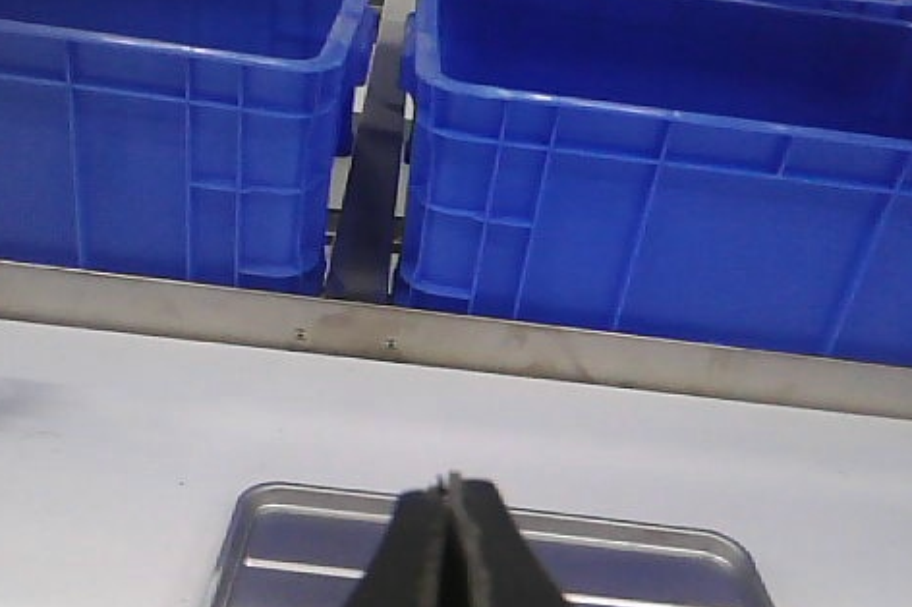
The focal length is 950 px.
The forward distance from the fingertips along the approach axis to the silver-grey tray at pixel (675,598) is 9.9in.
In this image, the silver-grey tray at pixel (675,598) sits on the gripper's right.
